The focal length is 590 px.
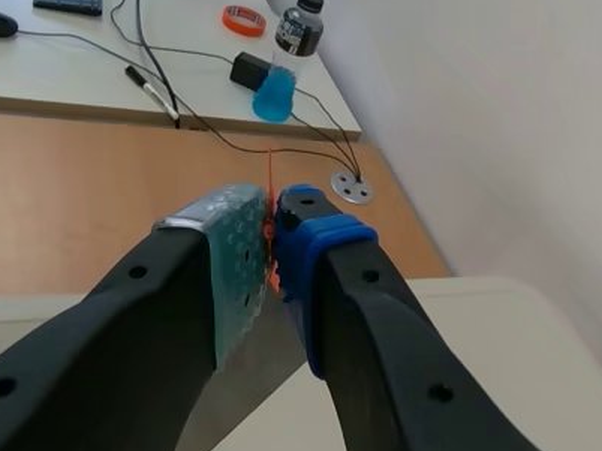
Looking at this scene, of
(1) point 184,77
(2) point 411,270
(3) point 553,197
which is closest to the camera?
(3) point 553,197

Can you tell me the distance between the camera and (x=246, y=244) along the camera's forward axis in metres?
0.12

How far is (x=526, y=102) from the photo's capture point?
2.509 feet

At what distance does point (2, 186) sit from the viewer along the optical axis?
73.3 cm

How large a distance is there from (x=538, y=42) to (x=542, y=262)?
0.29m

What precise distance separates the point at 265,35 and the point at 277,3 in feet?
0.99

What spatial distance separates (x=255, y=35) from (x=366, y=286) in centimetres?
116.9

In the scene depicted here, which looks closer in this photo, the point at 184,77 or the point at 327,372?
the point at 327,372

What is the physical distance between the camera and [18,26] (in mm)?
951

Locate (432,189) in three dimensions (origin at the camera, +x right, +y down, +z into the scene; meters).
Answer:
(0.213, -0.059, 0.942)

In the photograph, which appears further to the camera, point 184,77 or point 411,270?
point 184,77

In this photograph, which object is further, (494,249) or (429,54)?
(429,54)

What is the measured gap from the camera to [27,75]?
0.88 meters

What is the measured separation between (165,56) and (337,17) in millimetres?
380

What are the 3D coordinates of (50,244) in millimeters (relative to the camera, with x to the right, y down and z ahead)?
(-292, 22, 698)

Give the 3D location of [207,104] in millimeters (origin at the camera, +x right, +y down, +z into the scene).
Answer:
(-154, -201, 968)

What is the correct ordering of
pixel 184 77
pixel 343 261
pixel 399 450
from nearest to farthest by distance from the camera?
pixel 399 450
pixel 343 261
pixel 184 77

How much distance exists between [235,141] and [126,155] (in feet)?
0.59

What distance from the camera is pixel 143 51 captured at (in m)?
1.01

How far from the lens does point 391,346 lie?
74mm

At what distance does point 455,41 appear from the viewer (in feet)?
2.89

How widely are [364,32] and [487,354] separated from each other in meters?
0.78

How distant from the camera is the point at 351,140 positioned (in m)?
1.07
